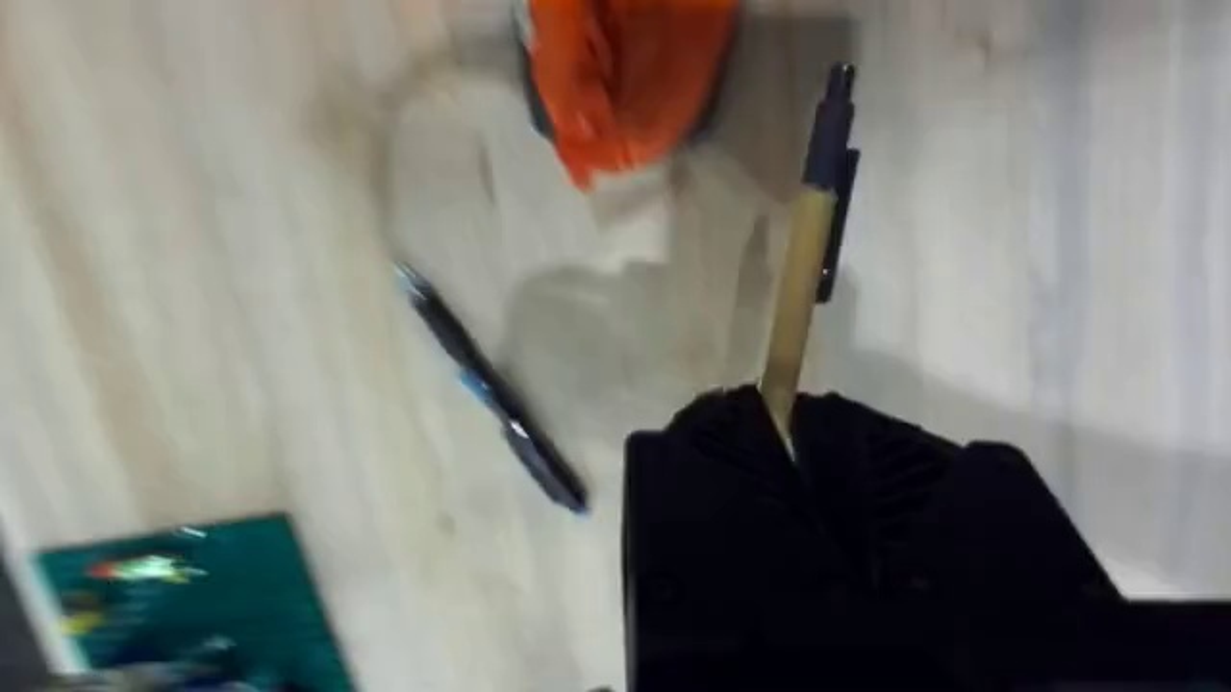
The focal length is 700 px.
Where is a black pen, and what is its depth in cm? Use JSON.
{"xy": [489, 391], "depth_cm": 33.2}
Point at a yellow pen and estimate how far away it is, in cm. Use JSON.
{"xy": [797, 306], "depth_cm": 18.8}
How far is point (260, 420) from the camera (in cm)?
35.6
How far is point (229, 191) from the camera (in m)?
0.32
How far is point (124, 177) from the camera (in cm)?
32.6
